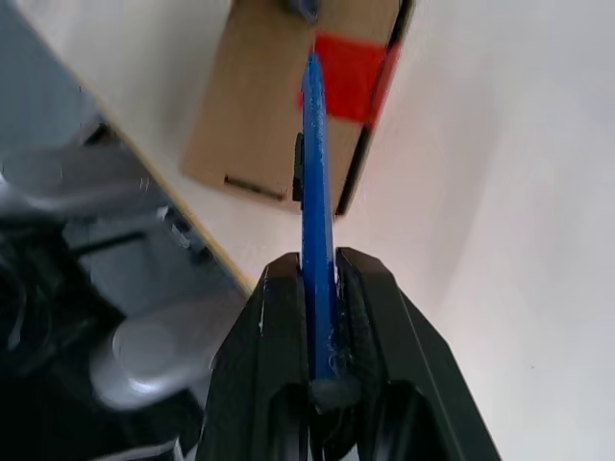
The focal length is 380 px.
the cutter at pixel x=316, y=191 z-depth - 9.0 centimetres
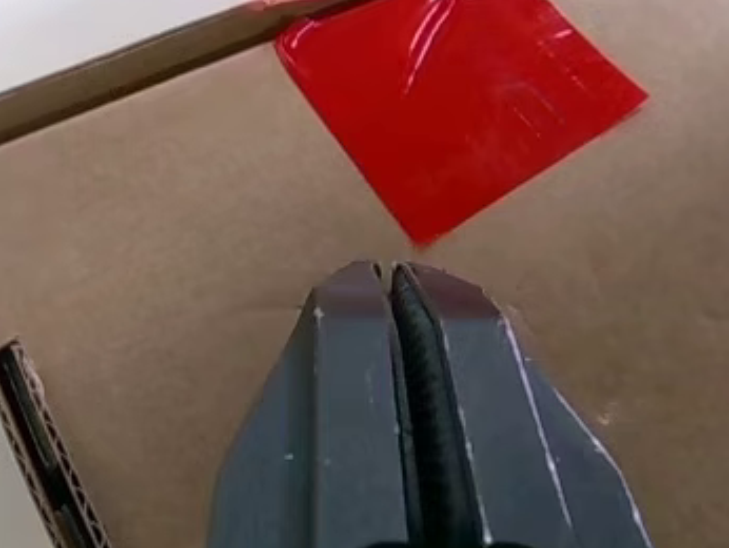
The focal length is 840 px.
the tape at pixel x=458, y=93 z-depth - 12.6 centimetres
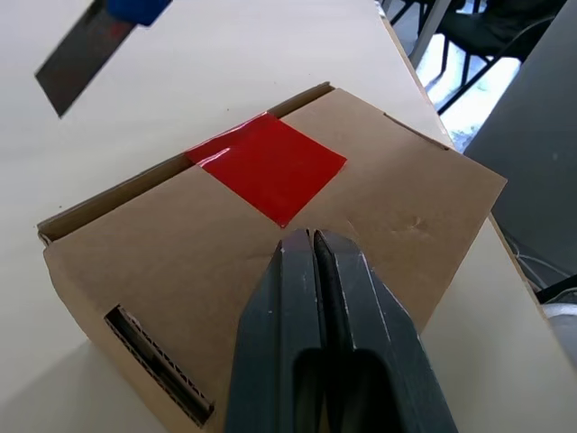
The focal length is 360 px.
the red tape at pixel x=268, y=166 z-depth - 13.3 centimetres
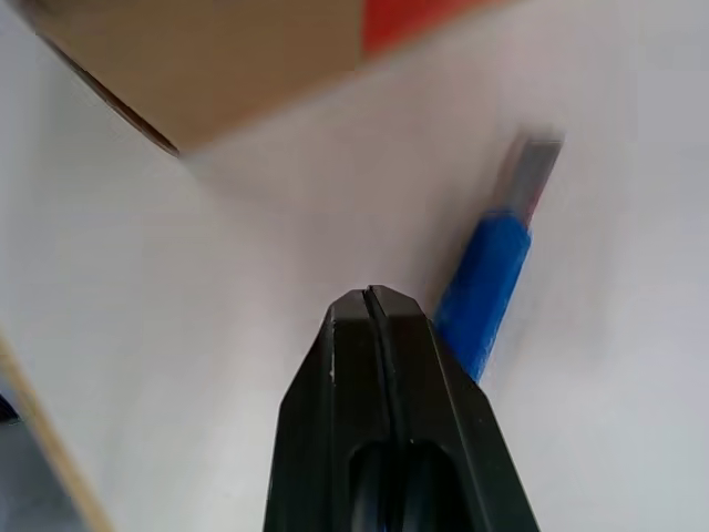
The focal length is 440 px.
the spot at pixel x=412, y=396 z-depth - 6.1 centimetres
